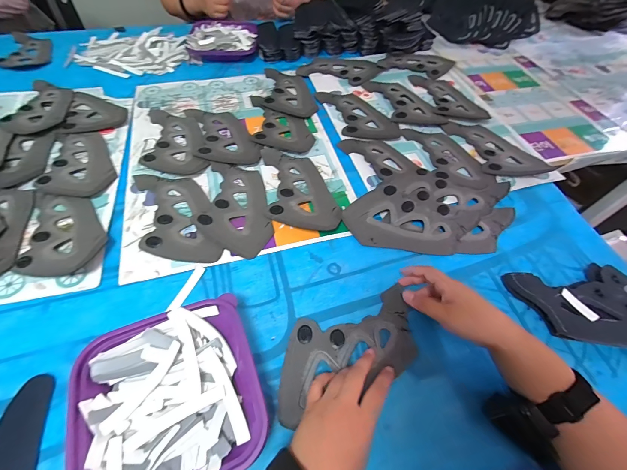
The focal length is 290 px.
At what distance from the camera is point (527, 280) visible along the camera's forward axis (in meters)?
0.443

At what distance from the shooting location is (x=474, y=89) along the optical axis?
77.8 cm

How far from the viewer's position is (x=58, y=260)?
427 mm

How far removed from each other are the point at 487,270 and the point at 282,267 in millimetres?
327

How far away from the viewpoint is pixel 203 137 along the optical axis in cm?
59.9

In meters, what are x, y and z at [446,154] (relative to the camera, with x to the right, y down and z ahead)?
(0.278, -0.168, 0.612)

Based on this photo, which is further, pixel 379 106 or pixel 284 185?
pixel 379 106

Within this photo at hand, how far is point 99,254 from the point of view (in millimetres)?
441

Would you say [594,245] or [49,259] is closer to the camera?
[49,259]

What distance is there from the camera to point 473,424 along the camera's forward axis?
0.330 metres

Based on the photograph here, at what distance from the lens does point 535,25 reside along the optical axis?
1.006 m

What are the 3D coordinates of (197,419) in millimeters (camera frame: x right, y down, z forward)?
(-123, 195, 310)

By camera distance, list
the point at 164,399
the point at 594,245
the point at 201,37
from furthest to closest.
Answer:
1. the point at 201,37
2. the point at 594,245
3. the point at 164,399

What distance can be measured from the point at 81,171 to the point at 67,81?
1.237 feet

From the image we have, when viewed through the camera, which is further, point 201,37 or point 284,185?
point 201,37

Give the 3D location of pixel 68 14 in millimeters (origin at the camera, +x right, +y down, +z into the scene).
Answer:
(-1138, -1024, 1361)

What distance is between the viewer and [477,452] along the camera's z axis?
0.317 metres

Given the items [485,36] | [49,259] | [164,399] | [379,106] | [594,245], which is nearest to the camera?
[164,399]

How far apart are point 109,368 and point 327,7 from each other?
0.955 m

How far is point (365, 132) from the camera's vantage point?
2.078 feet

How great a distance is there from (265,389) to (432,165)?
0.500 meters

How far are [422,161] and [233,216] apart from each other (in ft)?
1.288

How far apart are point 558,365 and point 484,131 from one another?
53.1 cm
